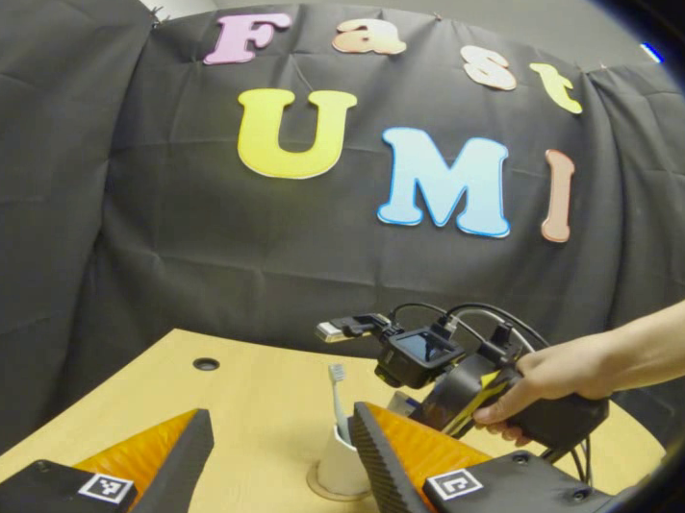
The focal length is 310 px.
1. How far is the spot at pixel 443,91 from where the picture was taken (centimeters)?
Close to 92.5 cm.
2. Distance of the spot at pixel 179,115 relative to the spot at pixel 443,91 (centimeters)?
Approximately 93.0 cm.
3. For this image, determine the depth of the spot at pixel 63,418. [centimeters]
That's 26.7 cm.
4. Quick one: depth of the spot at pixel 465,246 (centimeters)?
Maybe 91.5 cm.
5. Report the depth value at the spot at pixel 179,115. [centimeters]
Around 83.2 cm.
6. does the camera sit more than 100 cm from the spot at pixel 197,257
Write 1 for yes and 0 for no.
0
